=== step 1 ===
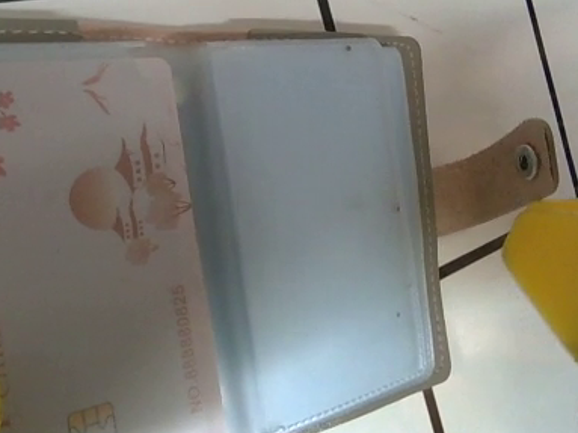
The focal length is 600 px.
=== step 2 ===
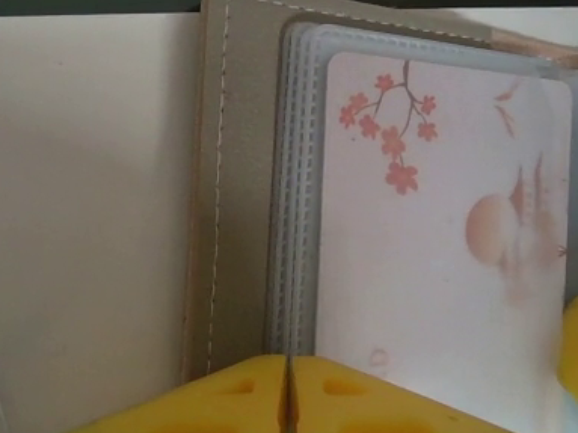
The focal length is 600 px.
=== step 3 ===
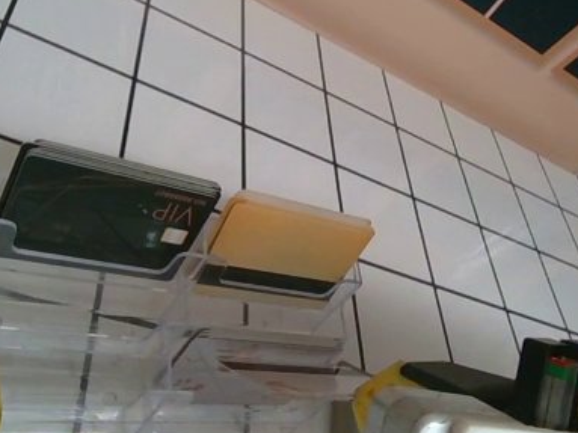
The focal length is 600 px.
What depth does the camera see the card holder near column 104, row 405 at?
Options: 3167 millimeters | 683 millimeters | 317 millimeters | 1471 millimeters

317 millimeters

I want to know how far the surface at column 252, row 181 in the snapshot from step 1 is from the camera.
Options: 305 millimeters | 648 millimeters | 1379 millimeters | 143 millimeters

143 millimeters

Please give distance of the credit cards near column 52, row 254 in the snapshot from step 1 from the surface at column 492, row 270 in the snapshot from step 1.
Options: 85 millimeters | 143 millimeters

143 millimeters

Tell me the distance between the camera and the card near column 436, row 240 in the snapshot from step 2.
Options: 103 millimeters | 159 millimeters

103 millimeters

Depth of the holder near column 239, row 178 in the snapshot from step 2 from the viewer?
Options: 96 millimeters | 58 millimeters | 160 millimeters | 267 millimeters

96 millimeters

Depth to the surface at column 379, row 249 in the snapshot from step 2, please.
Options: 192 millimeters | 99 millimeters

99 millimeters

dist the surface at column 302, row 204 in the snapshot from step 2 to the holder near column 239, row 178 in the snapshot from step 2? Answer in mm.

11 millimeters

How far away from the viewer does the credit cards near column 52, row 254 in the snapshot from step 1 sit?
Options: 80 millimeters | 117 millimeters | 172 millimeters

117 millimeters

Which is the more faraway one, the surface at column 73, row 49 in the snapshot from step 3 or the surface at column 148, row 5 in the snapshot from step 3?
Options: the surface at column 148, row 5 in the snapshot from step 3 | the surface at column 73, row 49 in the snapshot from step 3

the surface at column 148, row 5 in the snapshot from step 3

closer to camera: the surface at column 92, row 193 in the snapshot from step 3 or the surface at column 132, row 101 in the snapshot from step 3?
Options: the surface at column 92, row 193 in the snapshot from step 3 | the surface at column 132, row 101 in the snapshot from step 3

the surface at column 92, row 193 in the snapshot from step 3

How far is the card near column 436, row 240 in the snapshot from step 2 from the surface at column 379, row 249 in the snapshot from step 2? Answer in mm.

11 millimeters

